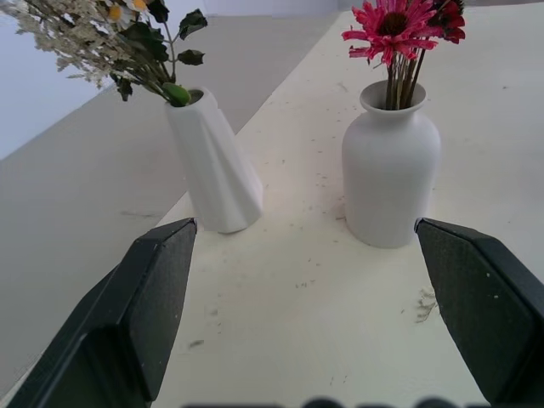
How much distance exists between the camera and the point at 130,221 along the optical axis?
0.402 m

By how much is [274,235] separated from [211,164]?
0.101 m

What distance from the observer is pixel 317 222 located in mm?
350

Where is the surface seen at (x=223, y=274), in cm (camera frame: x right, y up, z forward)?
(-4.8, -6.9, 32.8)

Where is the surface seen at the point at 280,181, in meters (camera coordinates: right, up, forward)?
(0.011, 0.028, 0.403)

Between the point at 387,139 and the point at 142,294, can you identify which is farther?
the point at 387,139

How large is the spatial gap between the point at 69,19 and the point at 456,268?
25.5cm

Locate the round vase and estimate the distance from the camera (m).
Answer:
(390,170), 0.244 m

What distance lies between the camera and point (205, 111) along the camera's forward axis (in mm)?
278

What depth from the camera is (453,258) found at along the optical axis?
0.082 m

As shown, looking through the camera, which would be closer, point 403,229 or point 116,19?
point 116,19

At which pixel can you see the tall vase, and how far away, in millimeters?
(213,167), 303 millimeters

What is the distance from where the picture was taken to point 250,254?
1.112 feet

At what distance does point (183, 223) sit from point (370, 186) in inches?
7.75

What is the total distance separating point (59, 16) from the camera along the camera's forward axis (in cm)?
20.6

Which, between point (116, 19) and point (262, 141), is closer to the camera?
point (116, 19)

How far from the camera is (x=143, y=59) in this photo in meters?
0.239

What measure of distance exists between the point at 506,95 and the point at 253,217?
36.6 centimetres

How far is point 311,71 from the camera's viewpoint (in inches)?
22.67
